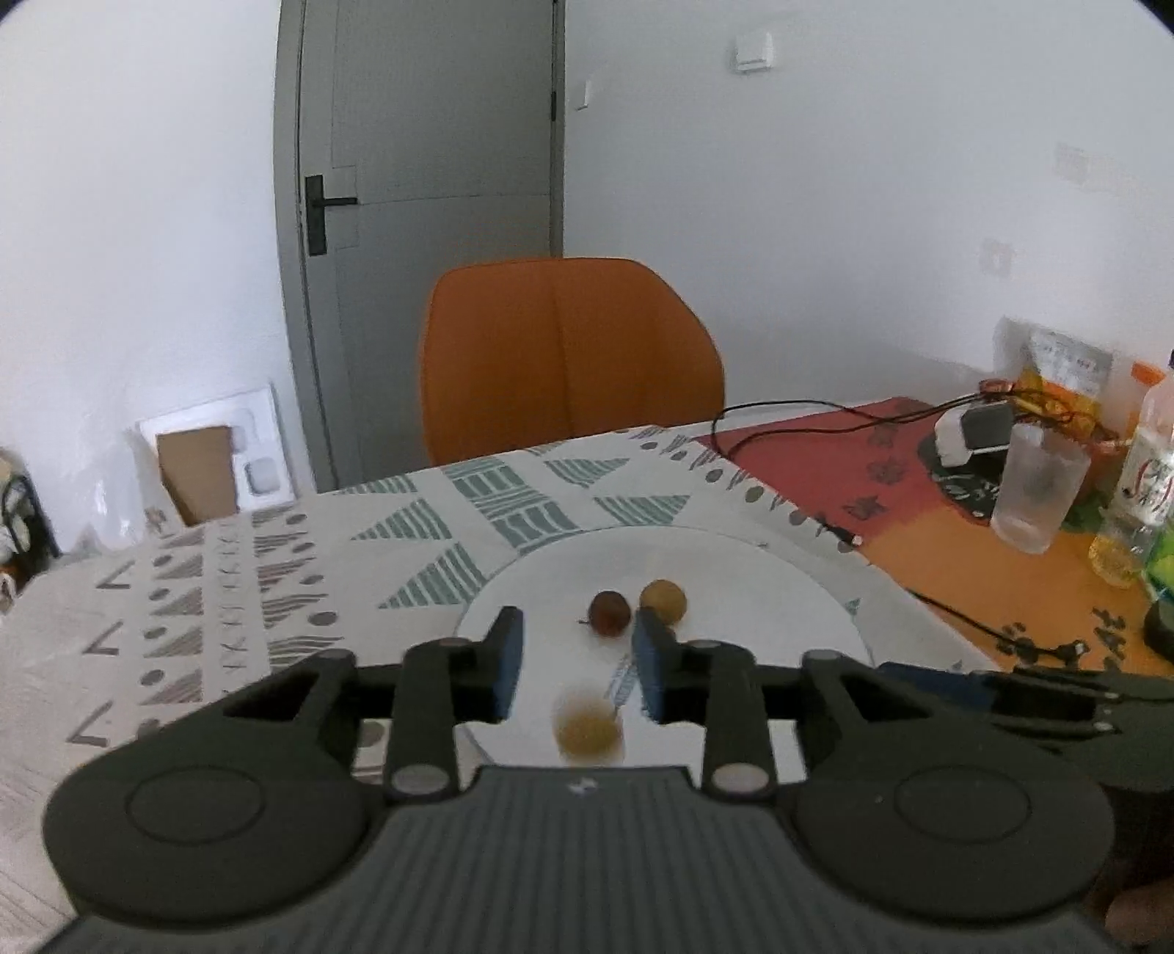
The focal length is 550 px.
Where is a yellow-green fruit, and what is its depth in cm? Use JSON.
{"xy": [674, 604], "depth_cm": 29.8}
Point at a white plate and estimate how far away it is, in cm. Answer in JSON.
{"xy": [748, 597], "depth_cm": 30.3}
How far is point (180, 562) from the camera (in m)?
0.343
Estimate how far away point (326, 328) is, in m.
1.394
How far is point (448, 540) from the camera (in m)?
0.380
